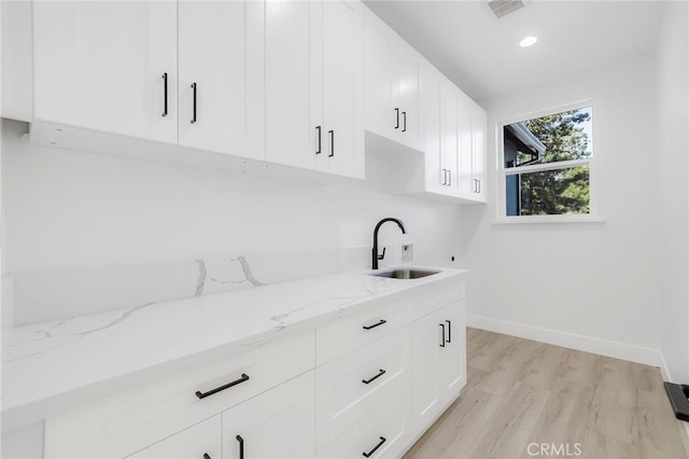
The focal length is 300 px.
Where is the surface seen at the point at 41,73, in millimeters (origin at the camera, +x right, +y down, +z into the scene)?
(-777, -399, 771)

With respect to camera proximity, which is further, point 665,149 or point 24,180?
point 665,149

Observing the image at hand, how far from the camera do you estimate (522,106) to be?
133 inches

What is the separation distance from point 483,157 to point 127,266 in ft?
11.4

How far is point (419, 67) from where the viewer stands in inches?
89.4

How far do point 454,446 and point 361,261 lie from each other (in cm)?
124

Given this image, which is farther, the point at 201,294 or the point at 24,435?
the point at 201,294

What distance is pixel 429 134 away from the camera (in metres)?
2.39

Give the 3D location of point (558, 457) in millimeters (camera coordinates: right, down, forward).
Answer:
(1144, 1219, 1608)

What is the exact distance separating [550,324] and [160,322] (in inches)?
142

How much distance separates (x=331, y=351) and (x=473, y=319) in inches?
122

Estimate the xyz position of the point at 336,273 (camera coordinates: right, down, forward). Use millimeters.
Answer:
(-55, 298, 2057)

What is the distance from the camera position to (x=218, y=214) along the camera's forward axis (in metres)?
1.45

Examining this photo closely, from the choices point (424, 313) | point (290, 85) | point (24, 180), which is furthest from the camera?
point (424, 313)

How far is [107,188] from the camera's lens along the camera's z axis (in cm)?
113

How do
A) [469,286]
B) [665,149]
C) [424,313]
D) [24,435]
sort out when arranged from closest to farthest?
1. [24,435]
2. [424,313]
3. [665,149]
4. [469,286]

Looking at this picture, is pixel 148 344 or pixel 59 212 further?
pixel 59 212

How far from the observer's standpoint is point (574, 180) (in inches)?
123

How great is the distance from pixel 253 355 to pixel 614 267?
11.3 ft

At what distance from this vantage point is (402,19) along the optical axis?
88.7 inches

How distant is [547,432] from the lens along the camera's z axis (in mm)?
1794

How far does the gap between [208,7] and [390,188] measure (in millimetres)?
1758

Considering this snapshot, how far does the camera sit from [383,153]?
235 centimetres
